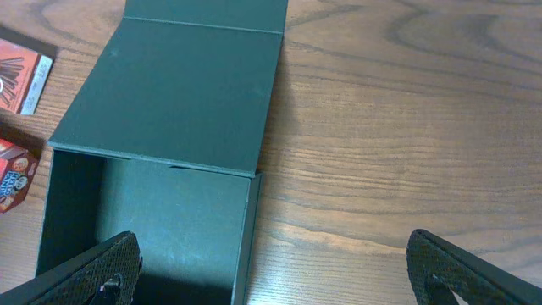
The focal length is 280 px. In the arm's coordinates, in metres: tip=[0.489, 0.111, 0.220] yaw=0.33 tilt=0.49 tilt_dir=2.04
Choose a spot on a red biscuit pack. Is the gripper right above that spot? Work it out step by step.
Red biscuit pack: at (18, 161)
Where the gripper would land: (283, 192)
Error right in the picture ≈ -0.311 m
Error up in the picture ≈ 0.034 m
Picture right, in the arm's axes = (cos(yaw), sin(yaw)) = (cos(0.33), sin(0.33)) = (0.946, 0.324)
Picture up, in the arm's axes = (-sin(yaw), cos(yaw)) = (-0.324, 0.946)
Move = error right × picture right + error up × picture up = -0.311 × (0.946, 0.324) + 0.034 × (-0.324, 0.946) = (-0.305, -0.069) m
Target = tip + move = (0.489, 0.111) + (-0.305, -0.069) = (0.184, 0.042) m
Length of the move = √((-0.305)² + (-0.069)²) = 0.313 m
Lined up (within 0.02 m)? 0.313 ≥ 0.02, so no
